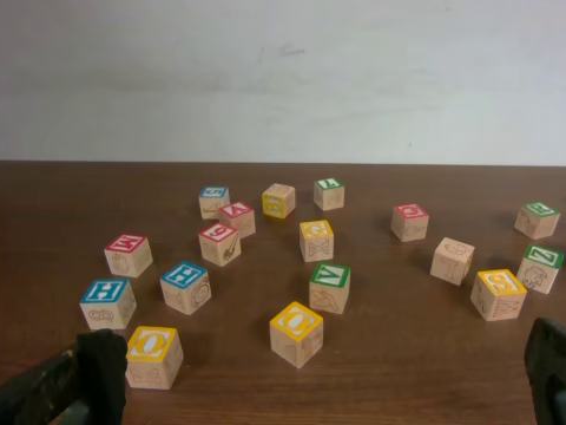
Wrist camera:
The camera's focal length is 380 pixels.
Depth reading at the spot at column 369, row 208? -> About 19.6 inches.
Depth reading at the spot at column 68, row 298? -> About 14.7 inches.
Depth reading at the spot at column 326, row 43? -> About 21.3 inches.
